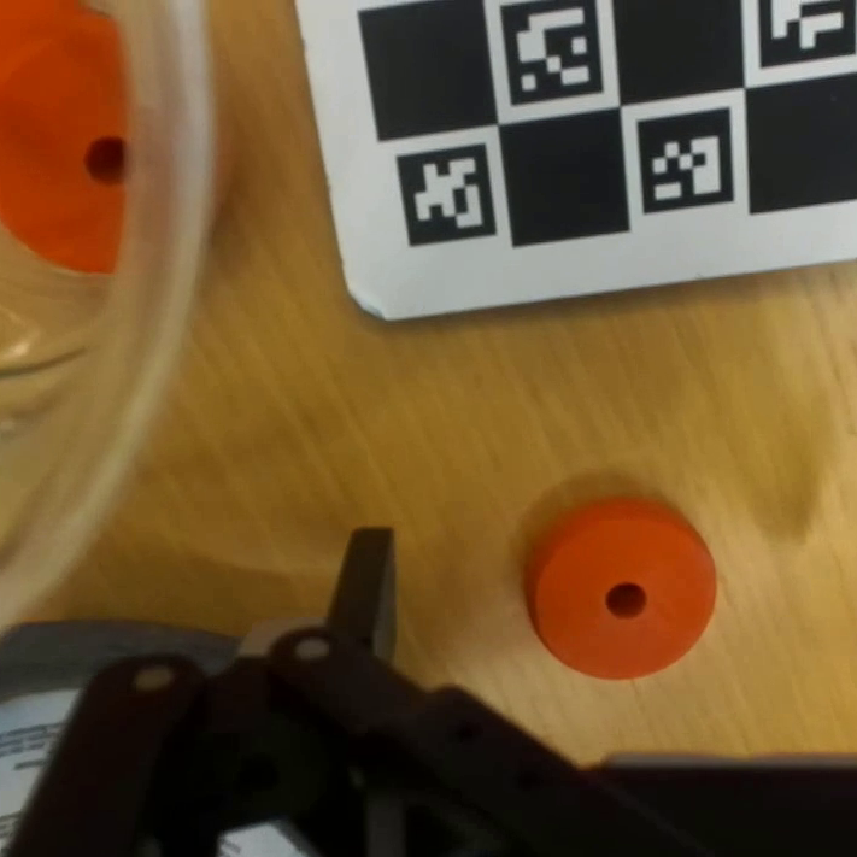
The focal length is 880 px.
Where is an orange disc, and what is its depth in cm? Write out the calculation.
Position in the image: (622, 570)
Edge pixels: (527, 588), (715, 588)
Apparent size = 715 - 527 = 188 px
Physical size ≈ 3.7 cm
Depth = focal length × physical size / apparent size = 880 × 3.7 / 188 = 17.3 cm
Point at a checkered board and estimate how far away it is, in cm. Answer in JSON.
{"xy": [585, 146], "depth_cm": 14.7}
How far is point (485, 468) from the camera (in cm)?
17.4
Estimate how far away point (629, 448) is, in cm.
17.4
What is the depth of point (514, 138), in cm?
14.7
